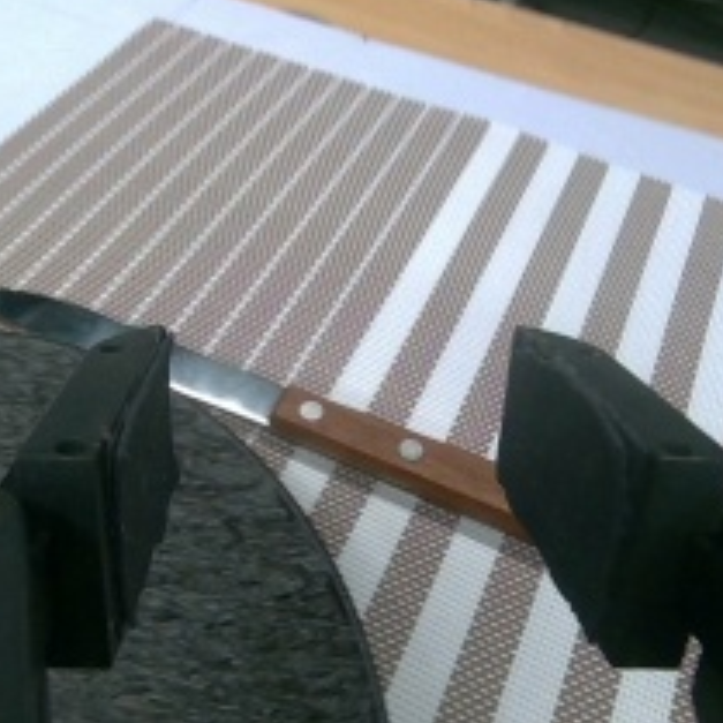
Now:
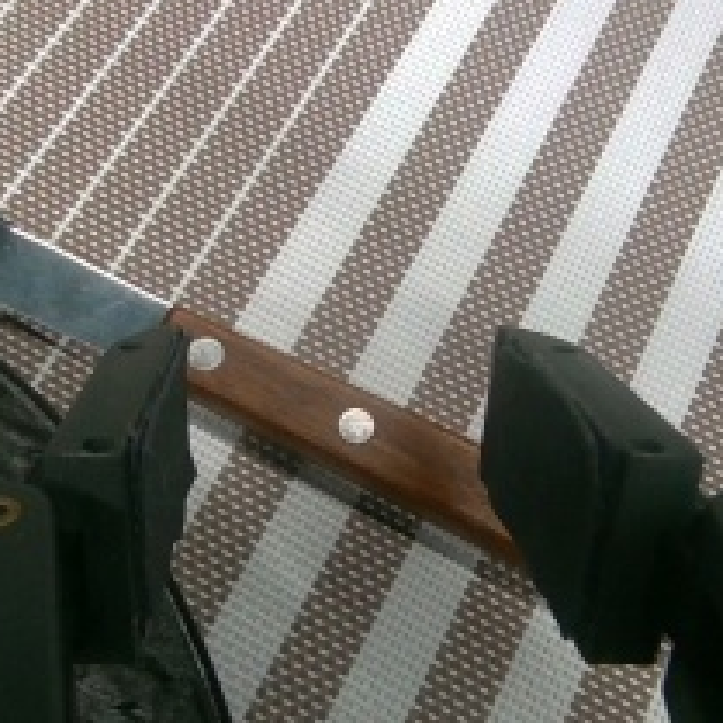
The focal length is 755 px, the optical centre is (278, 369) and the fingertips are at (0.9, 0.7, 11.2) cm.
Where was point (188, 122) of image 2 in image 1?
[296, 272]
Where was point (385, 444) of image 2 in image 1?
[433, 459]
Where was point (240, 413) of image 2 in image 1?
[335, 447]
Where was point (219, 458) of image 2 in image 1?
[320, 483]
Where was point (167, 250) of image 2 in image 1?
[283, 353]
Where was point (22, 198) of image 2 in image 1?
[188, 325]
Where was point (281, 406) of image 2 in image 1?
[361, 440]
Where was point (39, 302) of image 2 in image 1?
[201, 390]
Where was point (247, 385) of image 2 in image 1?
[338, 428]
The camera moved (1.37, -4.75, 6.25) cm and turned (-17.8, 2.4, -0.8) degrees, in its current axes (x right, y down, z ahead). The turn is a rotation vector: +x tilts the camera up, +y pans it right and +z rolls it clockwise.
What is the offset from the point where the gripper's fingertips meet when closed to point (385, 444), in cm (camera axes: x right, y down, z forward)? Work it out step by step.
In image 1: (433, 459)
Lens distortion: small
Without the rotation = (433, 459) rotated by (17.8, -2.4, 0.8) degrees = (402, 224)
Parallax in y = 224 - 444 = -220 px
Pixels from centre = 224 - 369 = -145 px
Depth = (focal length × move down - pixels from centre × move ahead) / parallax = (755 × (-4.75) - (-145) × 6.25) / (-220) = (-3586.25 - (-906.25)) / (-220) = -2680 / (-220) = 12.2 cm
Right of the camera = (x - centre x) × depth / focal length = (385 - 278) × 12.2 / 755 = 1.7 cm
Down from the camera = (y - centre y) × depth / focal length = (444 - 369) × 12.2 / 755 = 1.2 cm
Offset = (right, down, depth) - fingertips = (1.7, 1.2, 12.2) - (0.9, 0.7, 11.2) = (0.8, 0.5, 1.0) cm
Would closing now pinch that exact spot? maybe
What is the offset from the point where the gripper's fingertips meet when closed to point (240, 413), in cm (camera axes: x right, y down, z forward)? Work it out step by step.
In image 1: (335, 447)
Lens distortion: small
Without the rotation = (335, 447) rotated by (17.8, -2.4, 0.8) degrees = (304, 211)
Parallax in y = 211 - 413 = -202 px
Pixels from centre = 211 - 369 = -158 px
Depth = (focal length × move down - pixels from centre × move ahead) / parallax = (755 × (-4.75) - (-158) × 6.25) / (-202) = (-3586.25 - (-987.5)) / (-202) = -2598.75 / (-202) = 12.9 cm
Right of the camera = (x - centre x) × depth / focal length = (240 - 278) × 12.9 / 755 = -0.6 cm
Down from the camera = (y - centre y) × depth / focal length = (413 - 369) × 12.9 / 755 = 0.8 cm
Offset = (right, down, depth) - fingertips = (-0.6, 0.8, 12.9) - (0.9, 0.7, 11.2) = (-1.5, 0.1, 1.7) cm
Would closing now pinch that exact spot? no
